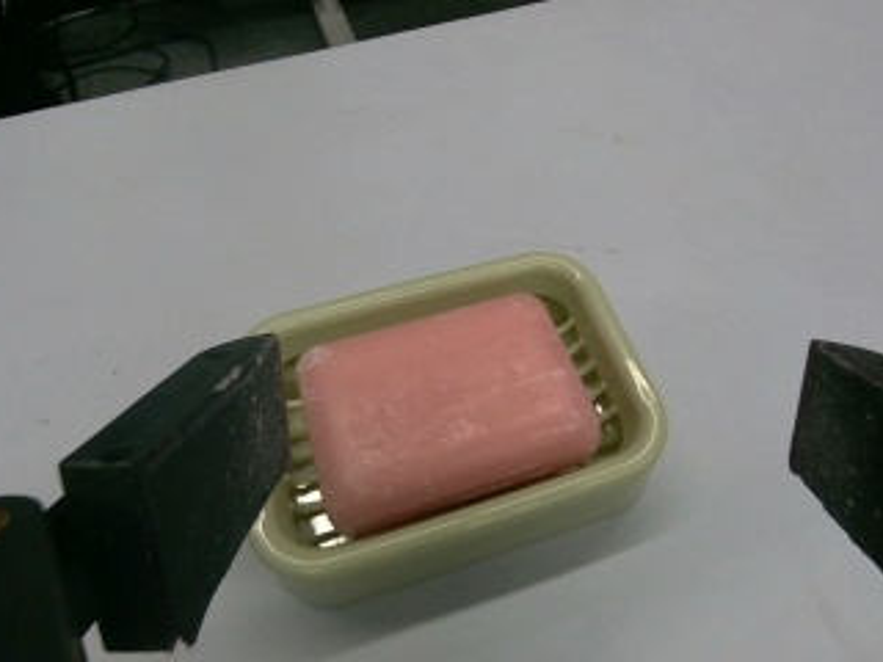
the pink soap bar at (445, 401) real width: 52 mm.
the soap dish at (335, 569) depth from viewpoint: 152 mm.
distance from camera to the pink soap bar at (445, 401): 162 mm.
